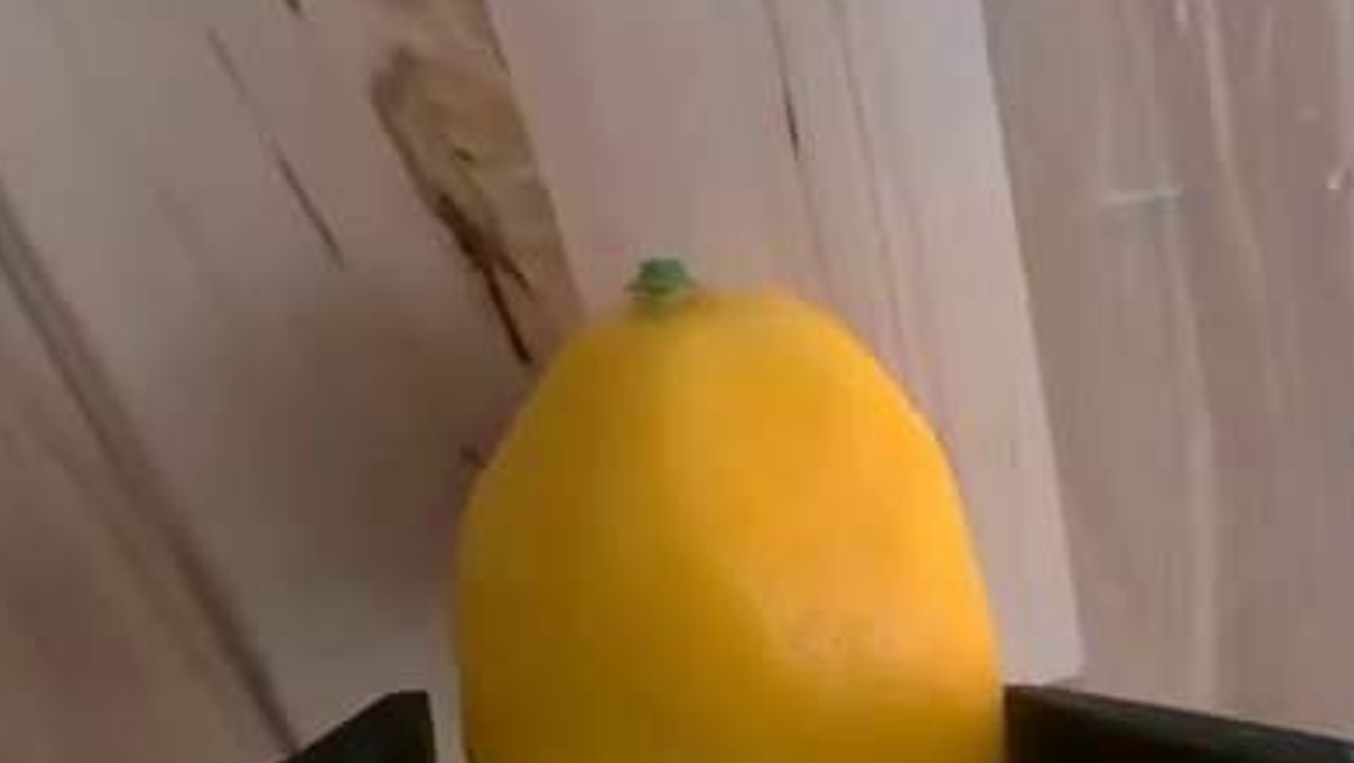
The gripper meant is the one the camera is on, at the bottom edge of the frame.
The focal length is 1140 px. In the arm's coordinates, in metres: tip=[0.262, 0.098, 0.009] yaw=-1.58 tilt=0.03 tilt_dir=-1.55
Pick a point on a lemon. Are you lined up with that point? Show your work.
Lemon: at (729, 656)
Where the gripper would land: (725, 734)
Offset right in the picture ~ -0.003 m
Offset up in the picture ~ 0.017 m
Picture right, in the arm's axes = (cos(yaw), sin(yaw)) = (cos(-1.58), sin(-1.58)) = (-0.009, -1.000)
Picture up, in the arm's axes = (-sin(yaw), cos(yaw)) = (1.000, -0.009)
Move = offset right * picture right + offset up * picture up = -0.003 * (-0.009, -1.000) + 0.017 * (1.000, -0.009) = (0.017, 0.003) m
Goal = tip + move = (0.262, 0.098) + (0.017, 0.003) = (0.279, 0.101) m
Length of the move = sqrt(0.017**2 + 0.003**2) = 0.017 m
Lined up (within 0.02 m)? 0.017 < 0.02, so yes
